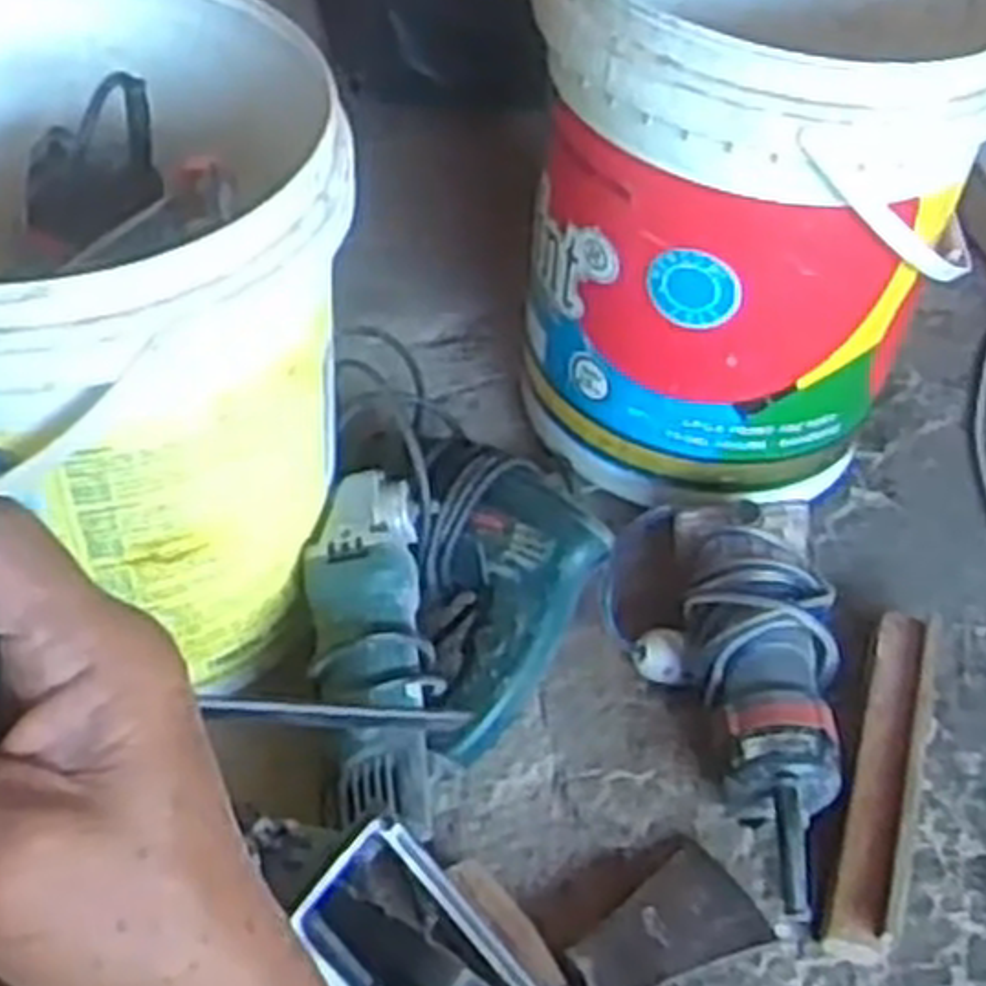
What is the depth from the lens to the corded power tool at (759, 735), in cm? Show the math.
Edges: (784, 511), (795, 932)
Actual size parallel to the image plane ≈ 26.2 cm
Size in the image = √((795 − 784)² + (932 − 511)²) = 421 px
Focal length ≈ 1420 px
Distance = focal length × actual size ÷ size in the image = 1420 × 26.2 ÷ 421 = 88.4 cm
